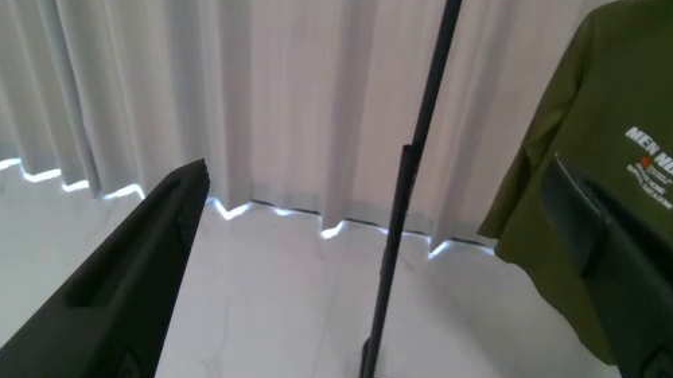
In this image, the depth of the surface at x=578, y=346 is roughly four feet.
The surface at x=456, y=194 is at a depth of five feet.
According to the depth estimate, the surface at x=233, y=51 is five feet from the camera.
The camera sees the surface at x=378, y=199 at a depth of five feet.
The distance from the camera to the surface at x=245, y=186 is six feet.
